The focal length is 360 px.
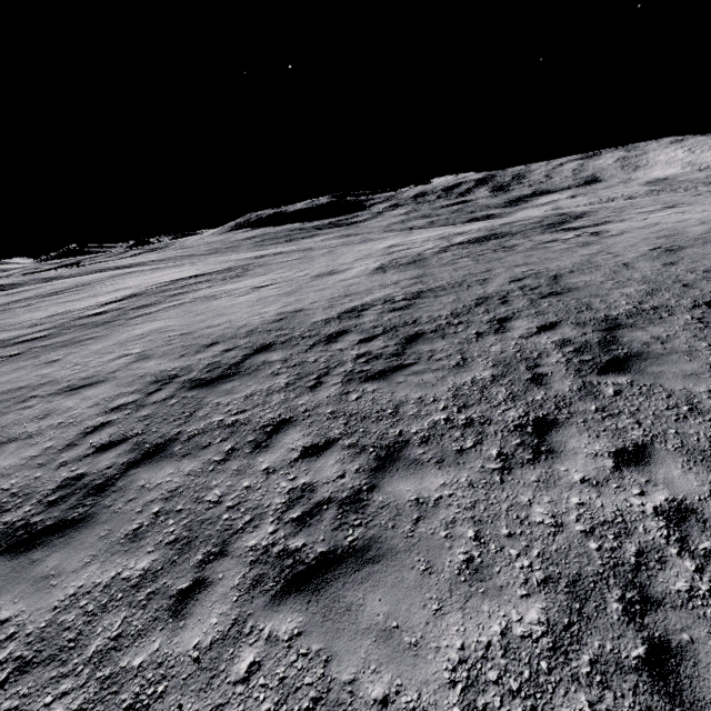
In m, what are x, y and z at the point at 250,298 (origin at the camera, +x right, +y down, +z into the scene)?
(-4.88, -2.66, 16.52)

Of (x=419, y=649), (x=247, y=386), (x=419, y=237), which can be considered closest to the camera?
(x=419, y=649)

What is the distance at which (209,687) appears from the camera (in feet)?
9.63

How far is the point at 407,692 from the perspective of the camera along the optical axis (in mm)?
2682

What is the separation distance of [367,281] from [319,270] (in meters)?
6.46

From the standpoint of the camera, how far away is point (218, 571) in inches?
153

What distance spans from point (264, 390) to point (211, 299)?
12399mm

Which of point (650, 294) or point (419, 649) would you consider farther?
point (650, 294)

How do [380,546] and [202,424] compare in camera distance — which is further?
[202,424]

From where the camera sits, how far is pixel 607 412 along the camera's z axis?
507 cm

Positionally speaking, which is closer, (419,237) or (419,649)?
(419,649)

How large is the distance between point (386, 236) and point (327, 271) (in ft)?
63.1

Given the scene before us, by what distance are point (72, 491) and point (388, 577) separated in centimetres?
519

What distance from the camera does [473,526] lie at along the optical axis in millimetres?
3826

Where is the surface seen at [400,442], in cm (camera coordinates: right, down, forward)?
(66, 129, 525)

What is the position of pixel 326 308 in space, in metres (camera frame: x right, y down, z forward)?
(-1.02, -1.64, 12.34)

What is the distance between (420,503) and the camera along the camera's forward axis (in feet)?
13.8

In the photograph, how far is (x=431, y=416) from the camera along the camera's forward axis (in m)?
5.70

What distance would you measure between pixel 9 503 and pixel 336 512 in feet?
17.6

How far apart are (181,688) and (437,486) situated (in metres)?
3.08

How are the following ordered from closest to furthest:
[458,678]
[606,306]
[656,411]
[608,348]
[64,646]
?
[458,678]
[64,646]
[656,411]
[608,348]
[606,306]

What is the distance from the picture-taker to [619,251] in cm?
1268

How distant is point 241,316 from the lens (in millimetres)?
13445
